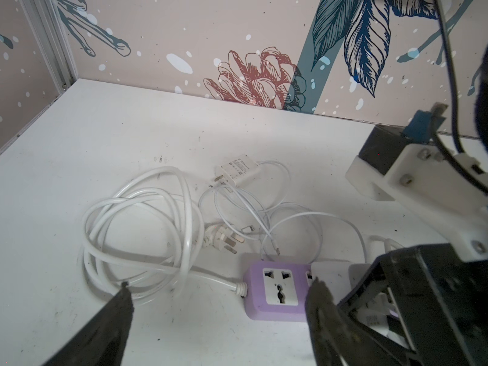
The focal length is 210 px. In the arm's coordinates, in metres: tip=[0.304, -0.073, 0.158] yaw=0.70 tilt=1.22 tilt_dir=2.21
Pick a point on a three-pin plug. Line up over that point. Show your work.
Three-pin plug: at (221, 241)
Spot straight below the gripper: (193, 344)
Gap right in the picture ≈ 0.030 m
Gap up in the picture ≈ 0.100 m
Picture right, in the arm's axes = (cos(yaw), sin(yaw)) = (cos(0.70), sin(0.70)) = (0.765, 0.644)
Picture up, in the arm's axes = (-sin(yaw), cos(yaw)) = (-0.644, 0.765)
Move = gap right × picture right + gap up × picture up = 0.030 × (0.765, 0.644) + 0.100 × (-0.644, 0.765) = (-0.041, 0.096) m
Goal = tip + move = (0.304, -0.073) + (-0.041, 0.096) = (0.263, 0.023) m
Length of the move = √((-0.041)² + 0.096²) = 0.104 m
Lined up already (within 0.02 m)? 0.104 ≥ 0.02, so no
